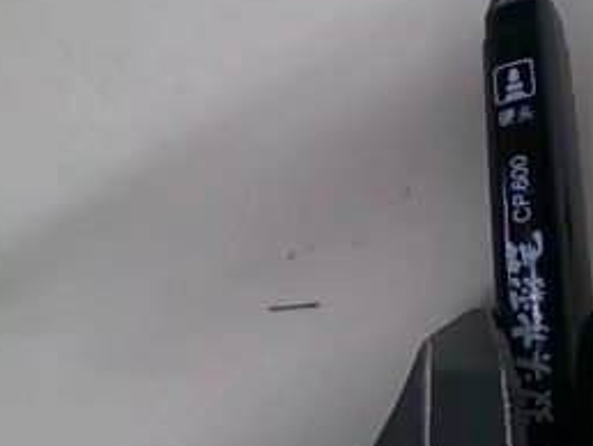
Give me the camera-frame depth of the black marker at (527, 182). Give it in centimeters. approximately 9.5cm
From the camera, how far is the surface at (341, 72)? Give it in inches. approximately 4.7in
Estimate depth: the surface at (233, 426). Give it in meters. approximately 0.109m
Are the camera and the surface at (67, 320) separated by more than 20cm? no
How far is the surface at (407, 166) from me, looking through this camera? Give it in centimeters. approximately 11.4cm
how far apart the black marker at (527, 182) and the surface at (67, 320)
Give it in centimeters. approximately 6.1cm
